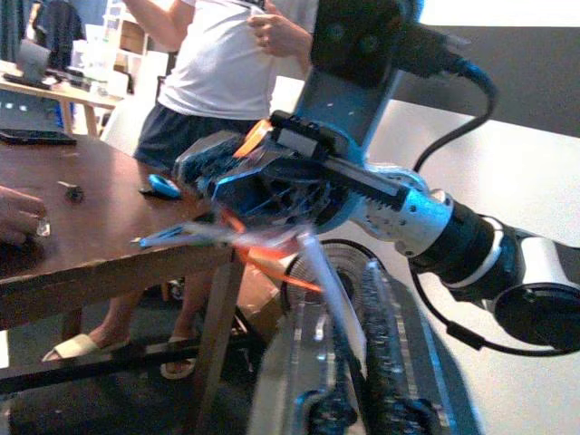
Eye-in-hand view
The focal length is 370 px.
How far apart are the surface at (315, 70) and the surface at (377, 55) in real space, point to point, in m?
0.032 meters or so.
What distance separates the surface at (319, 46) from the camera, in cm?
17.7 centimeters or so.
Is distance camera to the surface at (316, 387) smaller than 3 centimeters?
No
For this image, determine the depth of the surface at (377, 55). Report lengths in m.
About 0.170 meters.
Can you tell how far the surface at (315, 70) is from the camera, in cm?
Somewhere near 18.5 centimeters.
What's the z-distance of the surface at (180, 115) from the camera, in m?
Looks like 0.957 meters.
